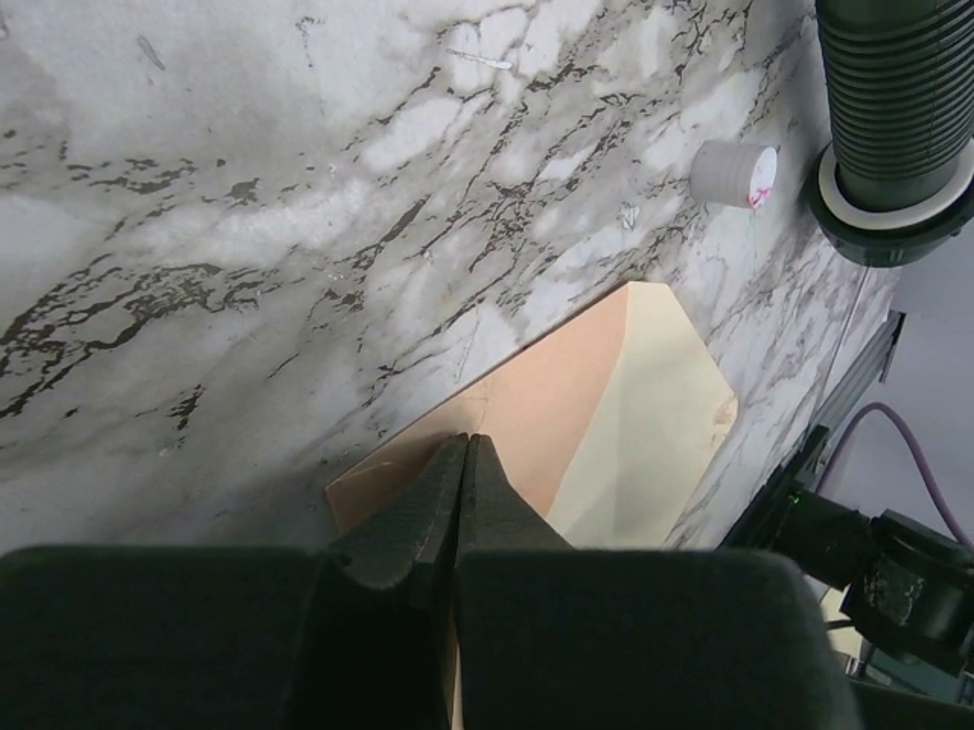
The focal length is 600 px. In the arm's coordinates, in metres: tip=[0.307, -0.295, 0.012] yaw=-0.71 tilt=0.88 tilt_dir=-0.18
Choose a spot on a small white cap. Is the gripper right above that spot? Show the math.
Small white cap: pixel (732, 174)
Where the gripper would land: (452, 440)
Error right in the image ~ 0.110 m
Error up in the image ~ 0.055 m
Image right, in the arm's axes = (cos(yaw), sin(yaw)) = (cos(-0.71), sin(-0.71)) = (0.758, -0.652)
Image up, in the arm's axes = (-sin(yaw), cos(yaw)) = (0.652, 0.758)
Move = error right * image right + error up * image up = 0.110 * (0.758, -0.652) + 0.055 * (0.652, 0.758) = (0.119, -0.030) m
New position = tip + move = (0.307, -0.295) + (0.119, -0.030) = (0.426, -0.325) m
Distance to move = sqrt(0.119**2 + (-0.030)**2) = 0.123 m
Lined up (within 0.02 m)? 0.123 >= 0.02, so no
